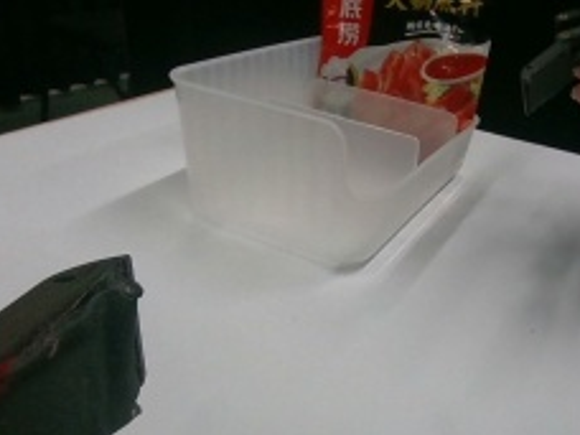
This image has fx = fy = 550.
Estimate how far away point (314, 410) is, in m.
0.24
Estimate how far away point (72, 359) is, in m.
0.08
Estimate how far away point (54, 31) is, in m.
1.71
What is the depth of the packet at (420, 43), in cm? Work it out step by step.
Physical size ≈ 13.7 cm
Endpoints: (321, 43), (489, 43)
Size in pixels = 489 − 321 = 168 px
Depth = focal length × physical size / size in pixels = 550 × 13.7 / 168 = 44.9 cm
